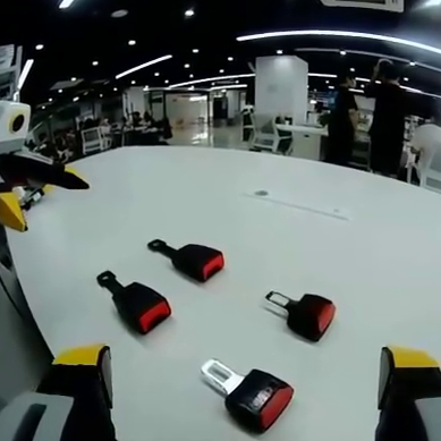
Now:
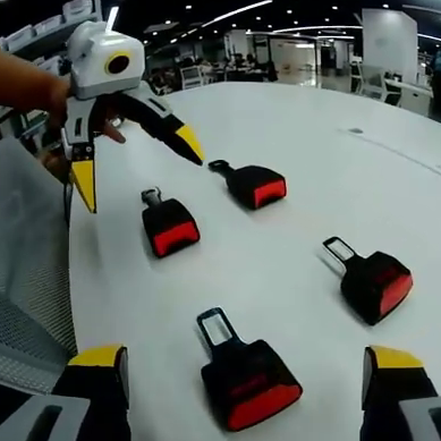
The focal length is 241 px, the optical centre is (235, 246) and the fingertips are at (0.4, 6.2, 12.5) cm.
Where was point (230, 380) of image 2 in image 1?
[248, 396]
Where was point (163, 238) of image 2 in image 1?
[145, 318]
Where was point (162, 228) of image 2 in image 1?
[141, 310]
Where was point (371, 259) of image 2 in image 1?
[302, 300]
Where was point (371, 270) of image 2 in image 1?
[306, 307]
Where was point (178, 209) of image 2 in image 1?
[146, 291]
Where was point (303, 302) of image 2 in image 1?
[265, 339]
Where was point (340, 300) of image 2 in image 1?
[289, 332]
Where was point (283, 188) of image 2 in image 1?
[222, 261]
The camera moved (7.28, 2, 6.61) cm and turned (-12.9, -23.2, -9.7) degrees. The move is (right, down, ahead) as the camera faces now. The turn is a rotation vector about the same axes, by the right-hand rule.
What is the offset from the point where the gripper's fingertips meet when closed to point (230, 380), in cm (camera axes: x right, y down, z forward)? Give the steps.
Same point in image 1: (248, 396)
Lens distortion: large, but it has little effect on this depth
With the camera's turn undone = (248, 396) rotated by (12.9, 23.2, 9.7) degrees = (325, 346)
Shift in x = 325 - 230 = 95 px
Pixels from centre = 325 - 235 = 90 px
Depth = (focal length * move right - pixels from centre * move ahead) / shift = (241 * 7.28 - 90 * 6.61) / 95 = (1754.48 - 594.9) / 95 = 1159.58 / 95 = 12.2 cm
Right of the camera: about -0.3 cm
Down from the camera: about 7.7 cm
Offset = (right, down, depth) - fingertips = (-0.3, 7.7, 12.2) - (0.4, 6.2, 12.5) = (-0.7, 1.5, -0.3) cm
Would closing now pinch that exact spot? maybe
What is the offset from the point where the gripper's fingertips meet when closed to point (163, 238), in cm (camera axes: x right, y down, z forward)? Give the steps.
Same point in image 1: (145, 318)
Lens distortion: too large to triangulate
Depth by eye: about 22.9 cm
Right of the camera: about -7.0 cm
Down from the camera: about -0.7 cm
Offset = (right, down, depth) - fingertips = (-7.0, -0.7, 22.9) - (0.4, 6.2, 12.5) = (-7.4, -6.9, 10.4) cm
Would closing now pinch that exact spot? no
